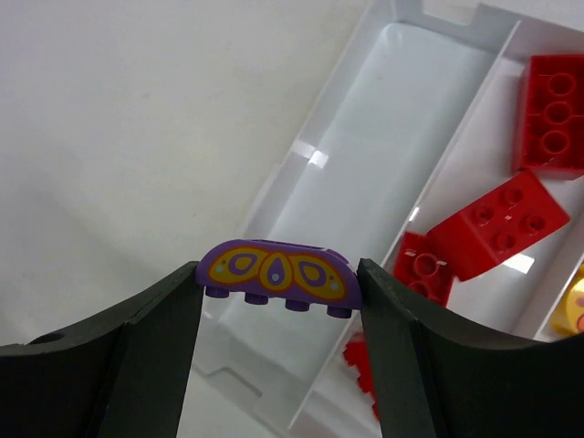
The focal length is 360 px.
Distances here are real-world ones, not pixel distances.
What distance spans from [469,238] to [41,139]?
0.370 metres

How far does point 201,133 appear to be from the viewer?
283mm

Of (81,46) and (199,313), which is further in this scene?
(81,46)

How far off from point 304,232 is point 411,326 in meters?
0.166

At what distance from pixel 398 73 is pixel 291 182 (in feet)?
0.333

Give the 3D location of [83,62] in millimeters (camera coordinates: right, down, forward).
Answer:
(-195, -148, 330)

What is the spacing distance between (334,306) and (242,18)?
25.6cm

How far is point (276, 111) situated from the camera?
0.266 metres

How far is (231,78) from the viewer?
28.1cm

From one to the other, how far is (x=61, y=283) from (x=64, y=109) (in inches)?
6.25

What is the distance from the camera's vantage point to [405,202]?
0.745ft

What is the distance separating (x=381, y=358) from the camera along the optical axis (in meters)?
0.109

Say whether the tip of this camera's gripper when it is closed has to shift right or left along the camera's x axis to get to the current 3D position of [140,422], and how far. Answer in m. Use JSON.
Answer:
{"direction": "left", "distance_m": 0.032}

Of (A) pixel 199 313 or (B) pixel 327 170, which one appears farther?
(B) pixel 327 170

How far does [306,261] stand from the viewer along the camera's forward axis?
0.125 m

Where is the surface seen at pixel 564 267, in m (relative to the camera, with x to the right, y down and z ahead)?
(0.137, 0.023, 0.180)

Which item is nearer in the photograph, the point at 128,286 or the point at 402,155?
the point at 402,155

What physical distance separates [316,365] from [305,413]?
0.032m

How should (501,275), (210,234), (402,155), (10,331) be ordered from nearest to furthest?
(501,275) < (402,155) < (210,234) < (10,331)

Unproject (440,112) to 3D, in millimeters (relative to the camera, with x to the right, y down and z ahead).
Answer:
(93, -69, 227)

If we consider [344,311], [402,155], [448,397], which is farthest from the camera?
[402,155]

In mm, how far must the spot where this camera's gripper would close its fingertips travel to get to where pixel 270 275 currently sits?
25

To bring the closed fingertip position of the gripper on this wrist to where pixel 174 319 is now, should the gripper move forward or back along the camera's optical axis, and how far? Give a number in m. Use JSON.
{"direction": "back", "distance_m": 0.039}

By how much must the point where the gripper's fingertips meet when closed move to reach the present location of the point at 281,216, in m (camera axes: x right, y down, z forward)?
(-0.003, -0.023, 0.100)

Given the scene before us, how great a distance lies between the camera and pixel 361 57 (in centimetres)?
23.7

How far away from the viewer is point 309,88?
260mm

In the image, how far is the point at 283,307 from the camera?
0.242 meters
